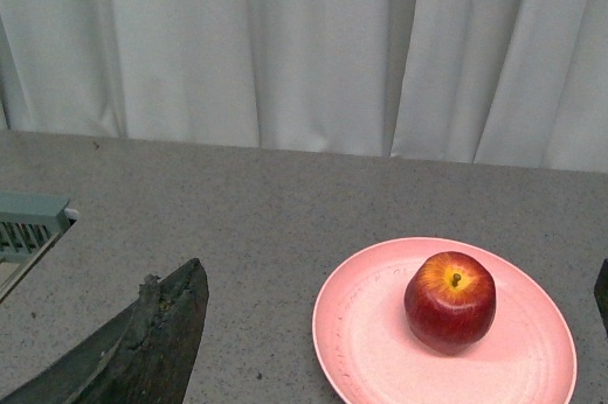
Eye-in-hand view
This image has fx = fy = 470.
In the image, to move the apple to the grey slotted fixture, is the direction down or up?
=> up
To bring the grey slotted fixture to the apple, should the robot move it toward the left or the right side of the image?
=> right
In this wrist-camera shot, is the grey slotted fixture to the right or the left of the plate at (378, 370)?
=> left
In the camera image, is the plate at (378, 370) up or down from the grey slotted fixture?
=> down
From the camera's point of view, does the apple need to move closer or farther to get to the grey slotted fixture?
=> farther
